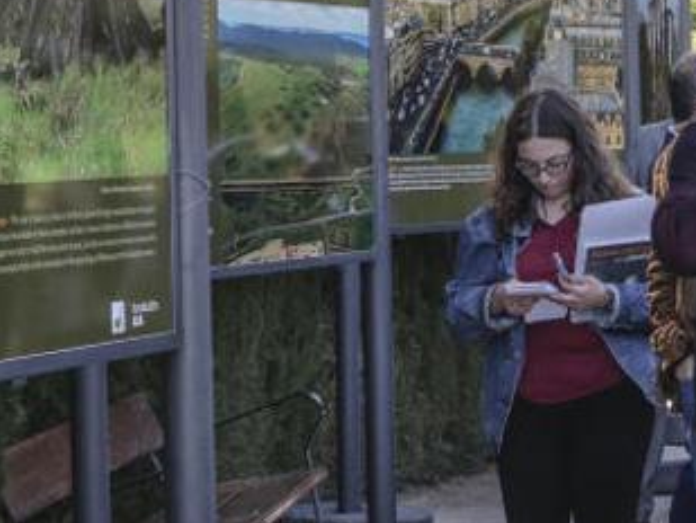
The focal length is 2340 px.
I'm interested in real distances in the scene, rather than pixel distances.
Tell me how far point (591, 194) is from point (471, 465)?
507 centimetres

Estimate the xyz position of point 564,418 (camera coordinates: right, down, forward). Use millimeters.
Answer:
(621, 450, 6709)

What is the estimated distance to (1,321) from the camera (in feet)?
15.0

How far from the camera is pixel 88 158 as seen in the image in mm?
4912

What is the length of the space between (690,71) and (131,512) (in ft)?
8.91

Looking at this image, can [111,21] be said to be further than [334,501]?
No

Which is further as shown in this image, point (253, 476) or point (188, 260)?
point (253, 476)

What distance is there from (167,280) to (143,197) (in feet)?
0.78

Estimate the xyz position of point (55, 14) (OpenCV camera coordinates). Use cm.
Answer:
(-60, -50, 481)

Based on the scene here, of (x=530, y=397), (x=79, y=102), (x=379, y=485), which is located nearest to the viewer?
(x=79, y=102)

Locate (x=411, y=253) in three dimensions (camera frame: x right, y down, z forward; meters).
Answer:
(0.30, -0.04, 11.11)

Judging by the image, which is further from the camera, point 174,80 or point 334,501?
point 334,501

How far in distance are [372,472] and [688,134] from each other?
320cm

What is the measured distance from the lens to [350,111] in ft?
25.5

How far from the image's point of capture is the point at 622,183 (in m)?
6.85

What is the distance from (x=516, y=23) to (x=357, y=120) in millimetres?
2378

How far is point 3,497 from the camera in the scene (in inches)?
257

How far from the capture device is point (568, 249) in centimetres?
683

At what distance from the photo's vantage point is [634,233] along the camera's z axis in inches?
255

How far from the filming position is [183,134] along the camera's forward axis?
17.3ft

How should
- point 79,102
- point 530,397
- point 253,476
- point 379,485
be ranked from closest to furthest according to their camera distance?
point 79,102, point 530,397, point 379,485, point 253,476

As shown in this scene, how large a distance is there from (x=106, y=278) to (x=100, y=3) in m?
0.58

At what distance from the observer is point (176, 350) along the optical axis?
17.6 ft
